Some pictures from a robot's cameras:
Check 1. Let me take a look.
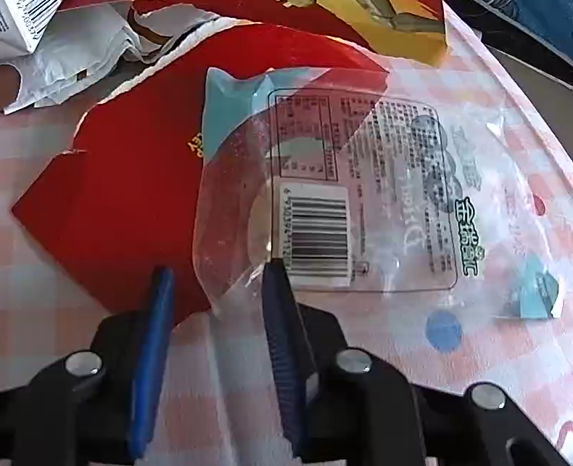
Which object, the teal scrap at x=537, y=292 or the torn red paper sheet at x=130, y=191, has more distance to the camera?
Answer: The teal scrap, by depth.
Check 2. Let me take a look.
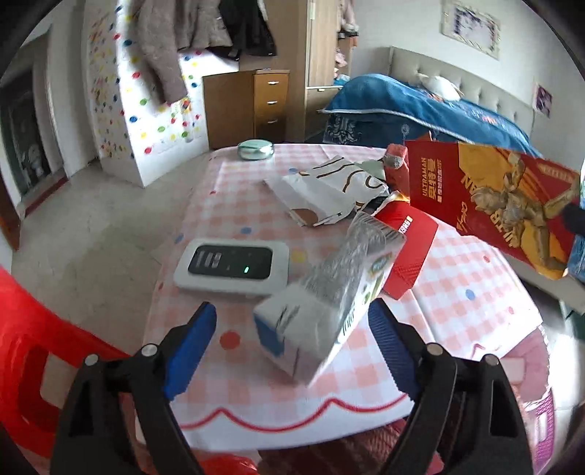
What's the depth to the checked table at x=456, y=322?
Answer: I'd estimate 15.7 centimeters.
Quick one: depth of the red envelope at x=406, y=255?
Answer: I'd say 20.3 centimeters.
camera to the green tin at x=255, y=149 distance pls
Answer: 35.9 centimeters or so.
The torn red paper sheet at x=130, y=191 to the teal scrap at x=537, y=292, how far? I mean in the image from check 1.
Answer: I get 15.7 centimeters.
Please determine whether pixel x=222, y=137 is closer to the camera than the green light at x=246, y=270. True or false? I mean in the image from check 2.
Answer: False
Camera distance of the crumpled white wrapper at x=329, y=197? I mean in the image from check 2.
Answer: The depth is 26.7 centimeters.
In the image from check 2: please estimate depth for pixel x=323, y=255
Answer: Approximately 21.3 centimeters.
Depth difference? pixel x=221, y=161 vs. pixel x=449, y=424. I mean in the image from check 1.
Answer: Around 6.1 centimeters deeper.
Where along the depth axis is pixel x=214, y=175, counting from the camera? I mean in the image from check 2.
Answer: Around 33.1 centimeters.
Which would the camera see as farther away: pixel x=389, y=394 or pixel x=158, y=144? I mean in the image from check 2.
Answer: Pixel x=158, y=144 sits farther back.
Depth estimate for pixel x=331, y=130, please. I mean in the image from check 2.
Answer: It's roughly 62.7 centimeters from the lens.
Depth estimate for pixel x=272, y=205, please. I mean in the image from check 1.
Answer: 13.7 centimeters or so.
